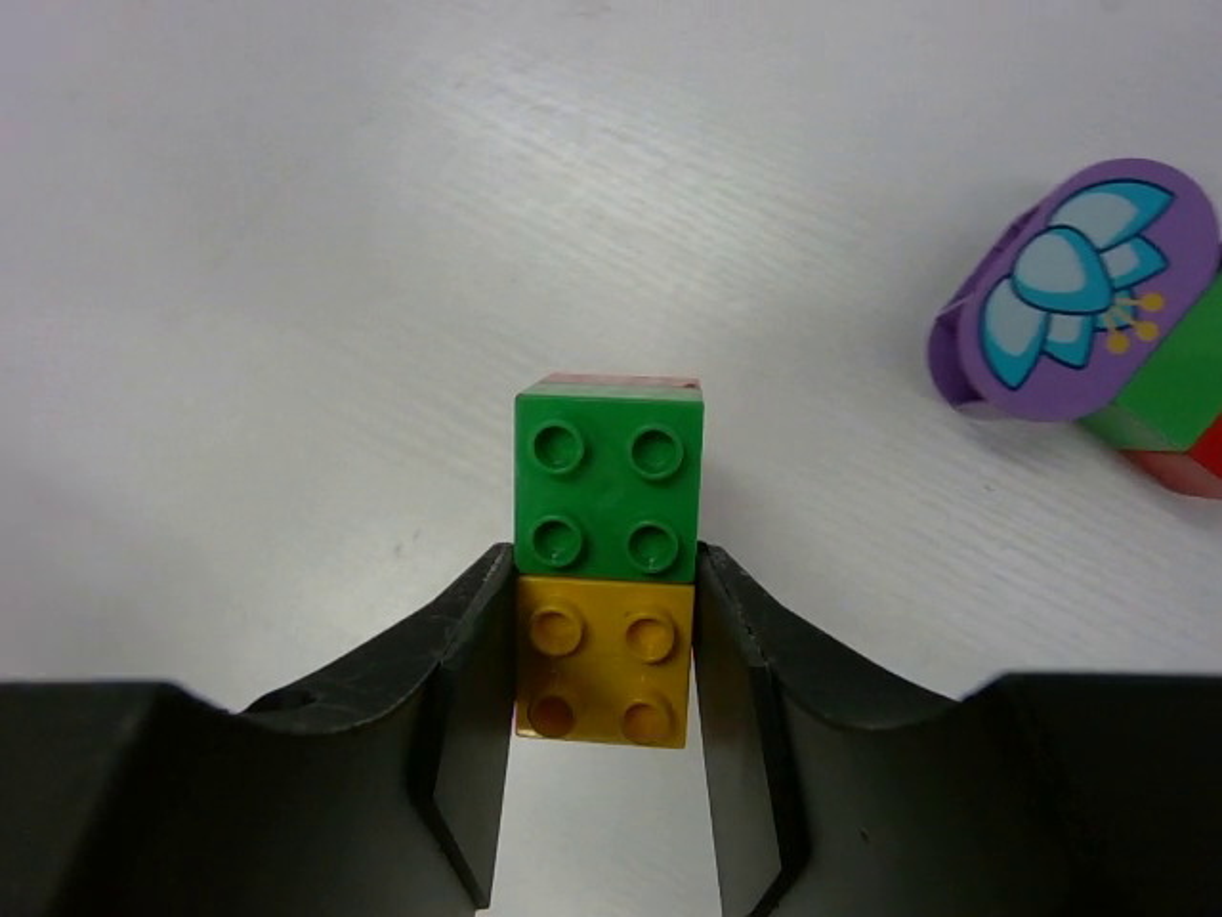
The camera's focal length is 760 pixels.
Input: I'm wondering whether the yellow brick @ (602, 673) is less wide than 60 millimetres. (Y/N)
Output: Y
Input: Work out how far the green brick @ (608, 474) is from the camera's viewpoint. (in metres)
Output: 0.127 metres
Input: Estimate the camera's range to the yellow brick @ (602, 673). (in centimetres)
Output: 13.2 centimetres
